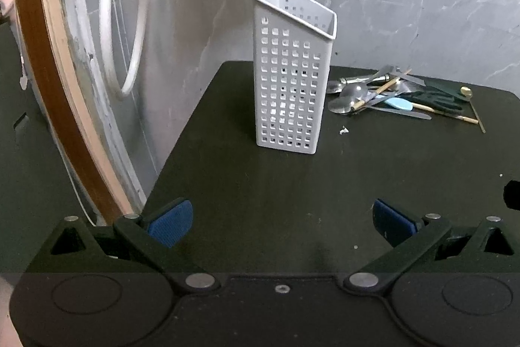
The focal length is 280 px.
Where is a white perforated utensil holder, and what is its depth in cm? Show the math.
Location: (290, 77)
Endpoints: (253, 69), (329, 67)
Size in pixels = √((329 − 253)² + (69 − 67)²) = 76 px
Real size ≈ 7.3 cm
Distance = focal length × real size ÷ size in pixels = 280 × 7.3 ÷ 76 = 26.9 cm
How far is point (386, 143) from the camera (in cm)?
33.5
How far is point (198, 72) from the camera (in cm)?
54.4
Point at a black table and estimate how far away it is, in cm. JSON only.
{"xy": [316, 192], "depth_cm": 26.9}
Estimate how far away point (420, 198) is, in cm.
26.4
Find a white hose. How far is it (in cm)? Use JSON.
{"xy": [107, 6], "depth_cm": 29.1}
